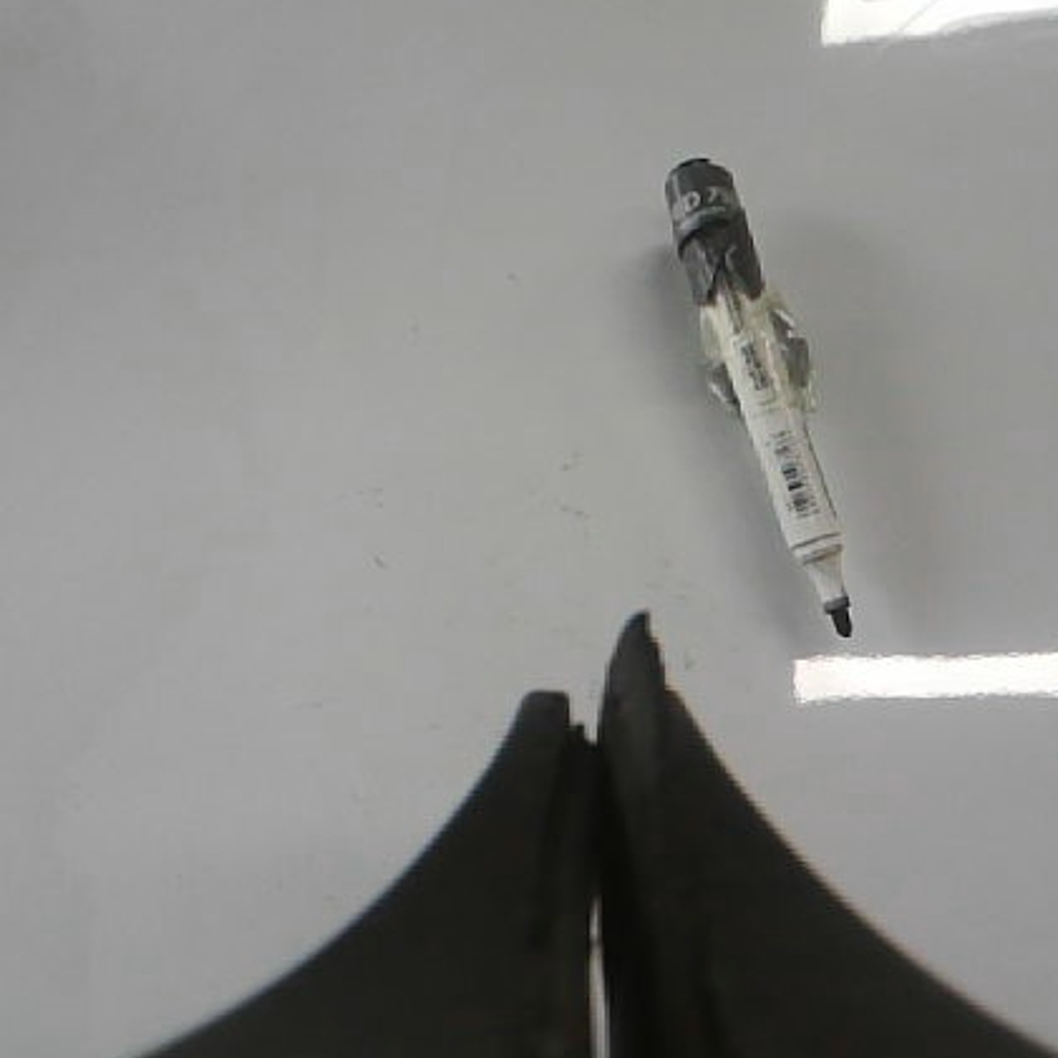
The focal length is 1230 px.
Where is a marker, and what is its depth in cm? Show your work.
Pixel: (759, 361)
Opposite edges: (709, 163), (812, 584)
Span in pixels = sqrt((812 - 709)**2 + (584 - 163)**2) = 433 px
Real span ~ 11.8 cm
Depth = focal length * real span / span in pixels = 1230 * 11.8 / 433 = 33.5 cm
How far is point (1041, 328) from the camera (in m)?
0.352
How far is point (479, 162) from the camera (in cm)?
37.8
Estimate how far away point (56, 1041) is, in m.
0.335
